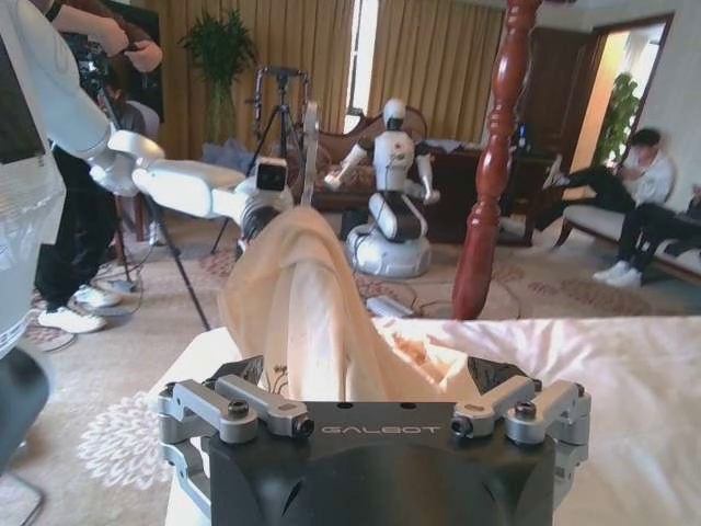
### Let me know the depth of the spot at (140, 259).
around 2780 mm

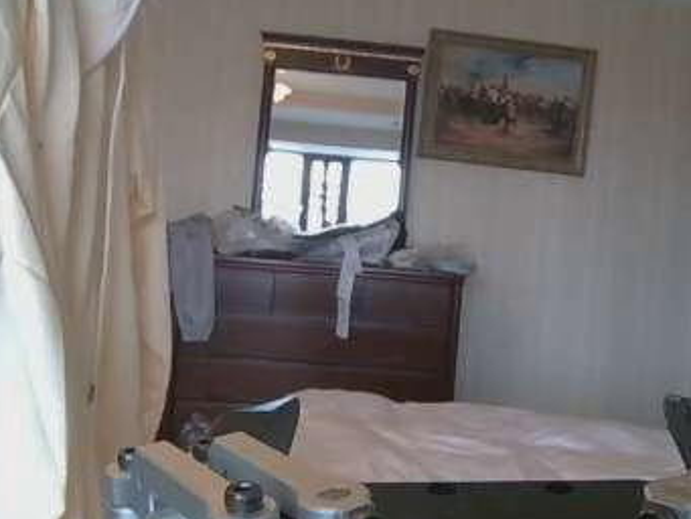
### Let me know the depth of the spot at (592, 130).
around 3741 mm

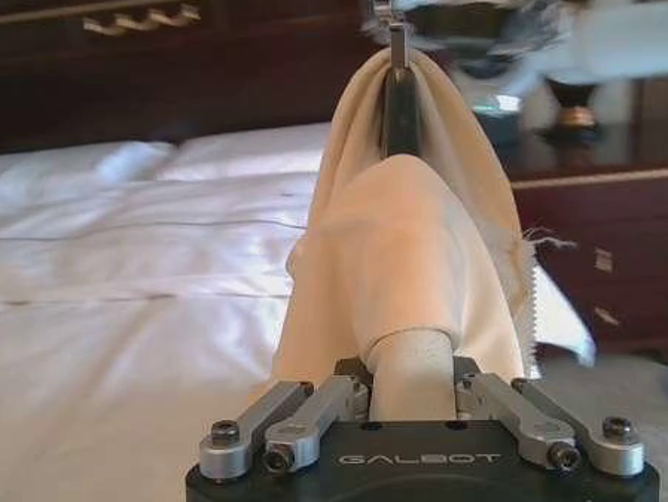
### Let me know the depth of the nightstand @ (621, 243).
around 1464 mm

